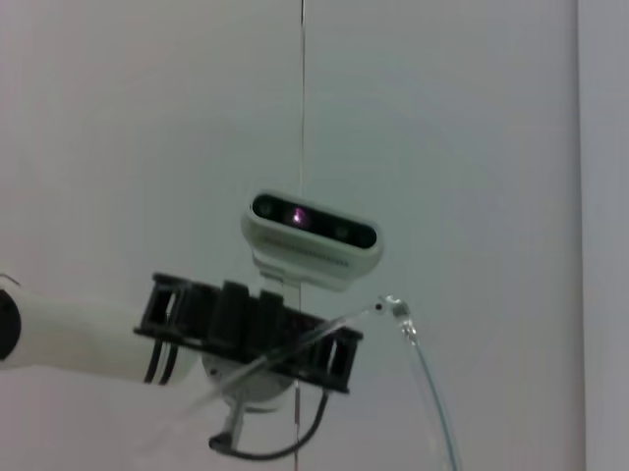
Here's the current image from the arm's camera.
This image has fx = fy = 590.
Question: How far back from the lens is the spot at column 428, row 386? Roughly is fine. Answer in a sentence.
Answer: It's roughly 75 centimeters from the lens.

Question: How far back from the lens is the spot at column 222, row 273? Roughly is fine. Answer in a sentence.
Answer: It's roughly 72 centimeters from the lens.

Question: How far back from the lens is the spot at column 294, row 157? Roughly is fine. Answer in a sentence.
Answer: It's roughly 72 centimeters from the lens.

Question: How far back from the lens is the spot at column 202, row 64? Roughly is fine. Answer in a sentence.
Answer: It's roughly 71 centimeters from the lens.

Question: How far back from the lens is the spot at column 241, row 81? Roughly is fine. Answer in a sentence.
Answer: It's roughly 71 centimeters from the lens.

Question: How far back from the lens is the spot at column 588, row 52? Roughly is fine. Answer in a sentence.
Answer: It's roughly 74 centimeters from the lens.

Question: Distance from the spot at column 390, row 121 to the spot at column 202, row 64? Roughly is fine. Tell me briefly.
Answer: About 23 centimeters.

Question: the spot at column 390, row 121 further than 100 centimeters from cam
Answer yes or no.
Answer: No

